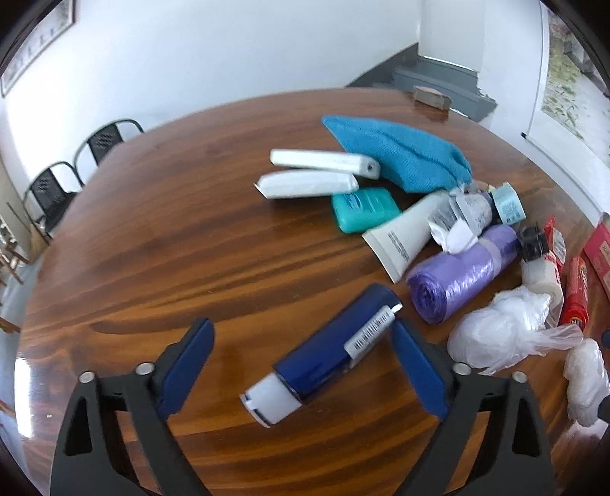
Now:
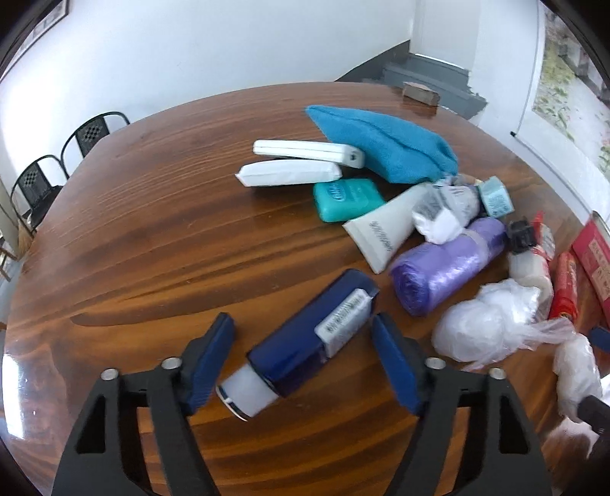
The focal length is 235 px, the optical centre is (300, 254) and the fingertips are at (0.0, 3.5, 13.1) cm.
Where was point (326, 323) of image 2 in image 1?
[354, 340]
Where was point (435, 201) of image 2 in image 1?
[450, 210]
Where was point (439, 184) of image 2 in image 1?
[454, 192]
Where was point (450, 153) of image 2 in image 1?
[464, 162]
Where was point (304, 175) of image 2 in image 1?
[322, 187]
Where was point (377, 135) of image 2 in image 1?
[392, 145]
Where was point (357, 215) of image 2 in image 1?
[375, 225]
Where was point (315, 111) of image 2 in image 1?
[332, 122]
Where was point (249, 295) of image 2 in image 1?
[271, 304]
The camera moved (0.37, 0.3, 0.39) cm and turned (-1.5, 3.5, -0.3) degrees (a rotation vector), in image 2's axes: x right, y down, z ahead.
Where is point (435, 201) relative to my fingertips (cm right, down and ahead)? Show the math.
Match in image 1: (450, 210)
Lens distortion: too large to triangulate
Depth by eye: about 14.0 cm
Right of the camera: about 9.3 cm
Down from the camera: about -3.7 cm
Offset = (right, down, depth) - fingertips = (9.3, -3.7, 14.0) - (0.0, 3.5, 13.1) = (9.3, -7.2, 0.9) cm
Would closing now pinch that exact spot? no
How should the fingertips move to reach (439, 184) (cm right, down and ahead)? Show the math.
Match in image 1: (454, 192)
Lens distortion: too large to triangulate
Depth by eye: about 16.3 cm
Right of the camera: about 11.4 cm
Down from the camera: about -5.8 cm
Offset = (right, down, depth) - fingertips = (11.4, -5.8, 16.3) - (0.0, 3.5, 13.1) = (11.4, -9.3, 3.2) cm
Would closing now pinch that exact spot? no
